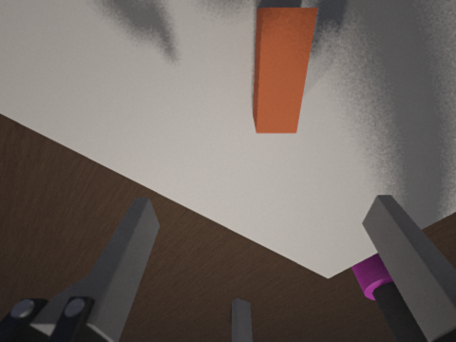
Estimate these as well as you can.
Which of these two is further from the camera: pixel (213, 200), the block at (281, 66)? Return JSON. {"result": "pixel (213, 200)"}
Which sits in front relative to the camera, pixel (355, 3) or pixel (36, 231)? Return JSON. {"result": "pixel (355, 3)"}
If I drew a straight line from pixel (198, 208) to the block at (281, 66), how long would it be, in centimetres? No need to be exact. Return JSON. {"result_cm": 20}
Nearer to camera: pixel (205, 38), or pixel (254, 293)? Return JSON. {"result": "pixel (205, 38)"}
Nearer to camera: pixel (198, 208), or pixel (173, 14)? Return JSON. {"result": "pixel (173, 14)"}
how far is pixel (254, 293) from pixel (36, 231) in real life
(in centimetres) No need to be exact. Return JSON. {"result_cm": 198}
